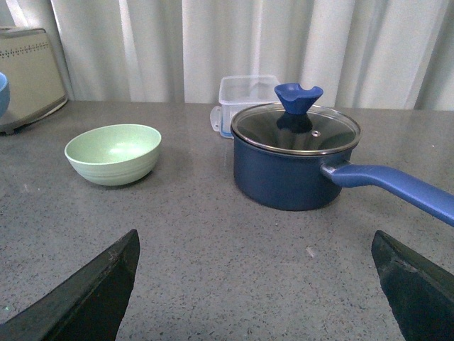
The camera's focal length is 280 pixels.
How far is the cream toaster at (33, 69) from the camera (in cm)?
64.1
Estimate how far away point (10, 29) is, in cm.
61.8
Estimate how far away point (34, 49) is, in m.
0.64
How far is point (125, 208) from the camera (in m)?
0.37
